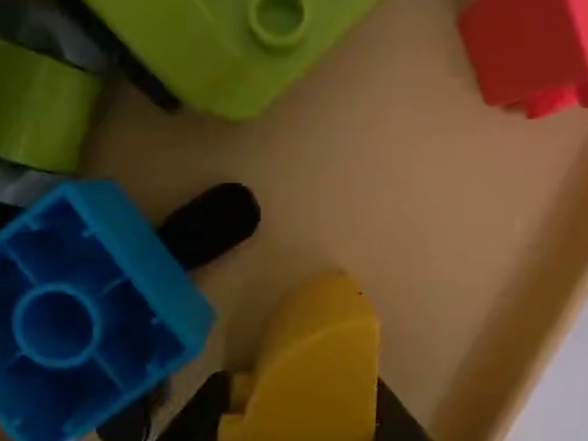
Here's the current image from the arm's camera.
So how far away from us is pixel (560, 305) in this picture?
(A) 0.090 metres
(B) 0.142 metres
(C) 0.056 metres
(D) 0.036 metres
A
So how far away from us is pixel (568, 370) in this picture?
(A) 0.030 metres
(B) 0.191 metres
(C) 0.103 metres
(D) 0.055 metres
C
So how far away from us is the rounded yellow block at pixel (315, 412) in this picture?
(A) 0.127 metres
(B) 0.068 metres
B
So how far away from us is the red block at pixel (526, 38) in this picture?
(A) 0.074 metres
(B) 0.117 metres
A
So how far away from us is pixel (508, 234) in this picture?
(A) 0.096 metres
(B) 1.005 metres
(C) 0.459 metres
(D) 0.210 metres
A
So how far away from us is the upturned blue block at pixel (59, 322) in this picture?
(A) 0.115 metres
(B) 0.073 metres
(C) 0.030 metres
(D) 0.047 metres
B
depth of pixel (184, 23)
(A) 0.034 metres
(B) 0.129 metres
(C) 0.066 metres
C
